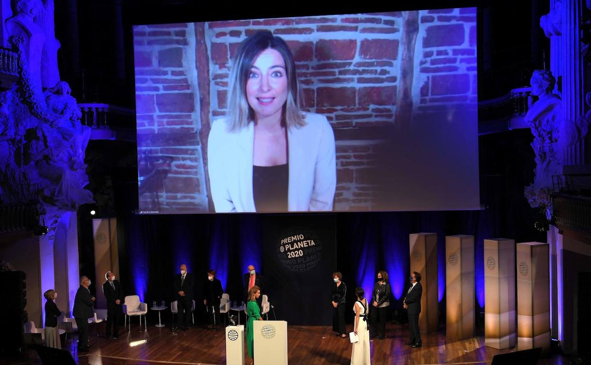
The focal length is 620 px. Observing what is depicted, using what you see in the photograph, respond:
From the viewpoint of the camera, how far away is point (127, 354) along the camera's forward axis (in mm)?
10445

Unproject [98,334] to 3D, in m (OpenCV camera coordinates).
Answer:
(-3.78, 2.91, 11.82)

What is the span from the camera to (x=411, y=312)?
412 inches

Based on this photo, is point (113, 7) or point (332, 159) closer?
point (332, 159)

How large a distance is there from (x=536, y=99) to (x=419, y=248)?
3.52m

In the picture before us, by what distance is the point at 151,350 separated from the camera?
10.7m

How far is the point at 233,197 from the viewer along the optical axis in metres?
11.6

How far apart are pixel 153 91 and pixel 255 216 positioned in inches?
129

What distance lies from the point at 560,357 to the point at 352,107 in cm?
543

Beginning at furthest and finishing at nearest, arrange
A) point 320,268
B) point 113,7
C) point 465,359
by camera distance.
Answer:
1. point 113,7
2. point 320,268
3. point 465,359

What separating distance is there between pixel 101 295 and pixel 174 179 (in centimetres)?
316

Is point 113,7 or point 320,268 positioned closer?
point 320,268

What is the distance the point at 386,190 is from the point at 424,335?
2809 mm

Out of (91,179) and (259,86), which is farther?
(91,179)

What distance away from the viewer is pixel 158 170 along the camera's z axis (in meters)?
11.8

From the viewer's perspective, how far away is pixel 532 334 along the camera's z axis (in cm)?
1016

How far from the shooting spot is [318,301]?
475 inches

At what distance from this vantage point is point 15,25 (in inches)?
416

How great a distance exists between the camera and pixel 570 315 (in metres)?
9.98

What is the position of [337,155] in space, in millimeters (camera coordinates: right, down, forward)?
(779, -492, 11320)

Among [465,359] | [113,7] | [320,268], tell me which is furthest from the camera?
[113,7]

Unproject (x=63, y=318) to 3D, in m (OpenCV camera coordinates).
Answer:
(-4.41, 2.59, 11.70)

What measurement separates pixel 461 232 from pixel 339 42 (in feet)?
15.3
